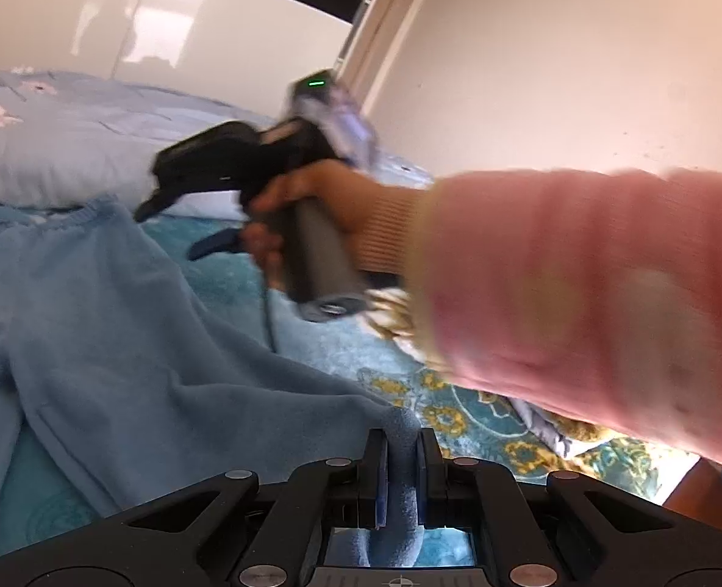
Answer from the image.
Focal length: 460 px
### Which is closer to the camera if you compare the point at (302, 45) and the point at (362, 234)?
point at (362, 234)

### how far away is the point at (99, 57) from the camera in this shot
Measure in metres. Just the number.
1.43

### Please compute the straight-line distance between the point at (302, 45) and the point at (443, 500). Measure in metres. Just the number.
2.17

